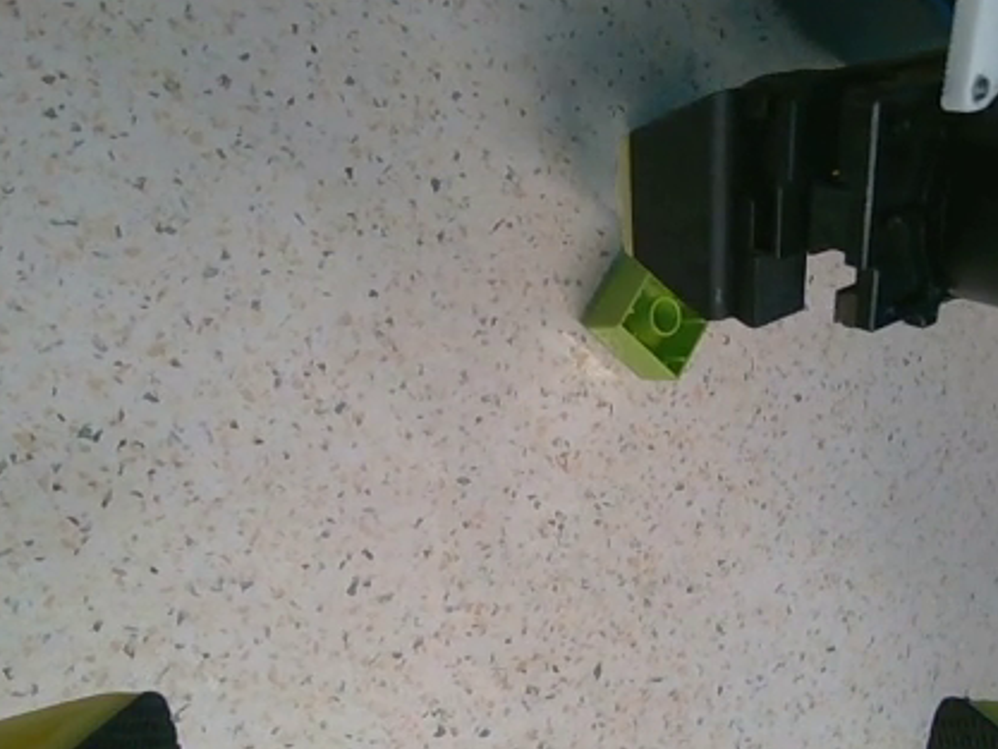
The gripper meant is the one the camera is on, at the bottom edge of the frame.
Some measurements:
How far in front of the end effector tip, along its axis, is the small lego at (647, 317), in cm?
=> Still 21.9 centimeters.
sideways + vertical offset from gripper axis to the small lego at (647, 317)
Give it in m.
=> Go 0.030 meters right and 0.041 meters down.
